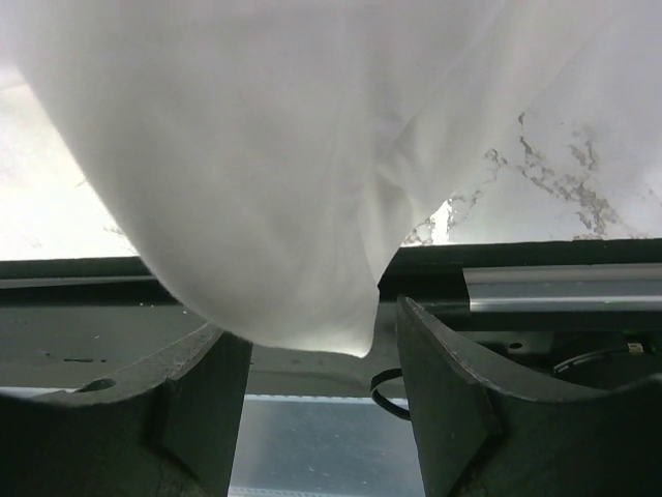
(1) Depth of point column 659, row 332 from the viewer?
Solution: around 0.182m
(2) How far does point column 614, row 338 lie from the point of view of this shot?
Solution: around 0.184m
(3) Let me know the depth of point column 512, row 291.
Solution: around 0.192m
(4) How far into the scene is point column 570, row 334, counting from the camera?
Solution: around 0.196m
(5) Say how far point column 614, row 338 is from point column 34, row 117.
Solution: around 0.253m
(6) When you look at this picture and think about how far things are from the camera, which would you say is nearer, point column 250, row 405 or point column 384, row 216?
Solution: point column 384, row 216
(7) Q: distance between point column 659, row 332 and point column 250, row 405?
Solution: around 0.271m
